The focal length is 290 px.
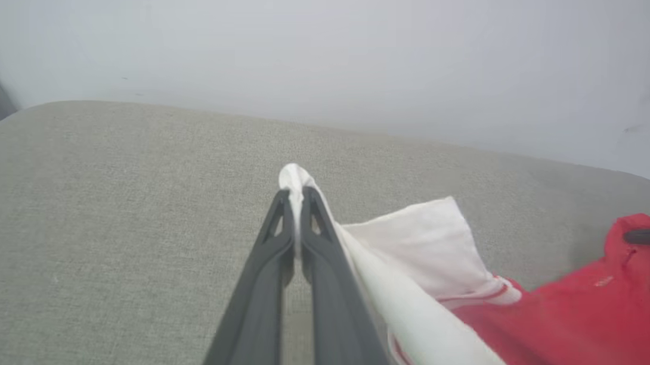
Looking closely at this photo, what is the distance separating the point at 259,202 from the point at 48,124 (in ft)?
0.932

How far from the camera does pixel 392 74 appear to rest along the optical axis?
1.865 feet

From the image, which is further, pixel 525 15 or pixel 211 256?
pixel 525 15

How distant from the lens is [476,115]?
639 mm

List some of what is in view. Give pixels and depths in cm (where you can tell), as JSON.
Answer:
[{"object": "table", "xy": [79, 208], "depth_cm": 23.9}, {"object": "garment", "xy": [586, 315], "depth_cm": 25.2}, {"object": "white sleeve", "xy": [424, 239]}, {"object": "pale wall", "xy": [347, 43], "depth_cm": 52.5}]

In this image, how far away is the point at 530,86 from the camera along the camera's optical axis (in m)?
0.597

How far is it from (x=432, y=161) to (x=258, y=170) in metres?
0.228

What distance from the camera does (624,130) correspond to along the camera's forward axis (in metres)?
0.681

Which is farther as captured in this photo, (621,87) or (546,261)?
(621,87)

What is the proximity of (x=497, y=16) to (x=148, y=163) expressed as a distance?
0.593 meters

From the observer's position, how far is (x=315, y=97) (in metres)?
0.595

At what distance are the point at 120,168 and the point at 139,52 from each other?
1.186ft

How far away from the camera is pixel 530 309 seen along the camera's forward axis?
250 mm

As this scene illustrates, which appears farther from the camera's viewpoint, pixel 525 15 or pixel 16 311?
pixel 525 15

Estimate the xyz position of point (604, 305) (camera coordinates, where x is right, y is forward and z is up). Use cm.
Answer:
(24.7, 26.1, -11.0)

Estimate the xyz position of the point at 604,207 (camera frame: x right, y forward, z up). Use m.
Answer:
(0.375, 0.396, -0.034)

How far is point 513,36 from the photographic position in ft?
1.739

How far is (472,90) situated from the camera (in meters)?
0.600
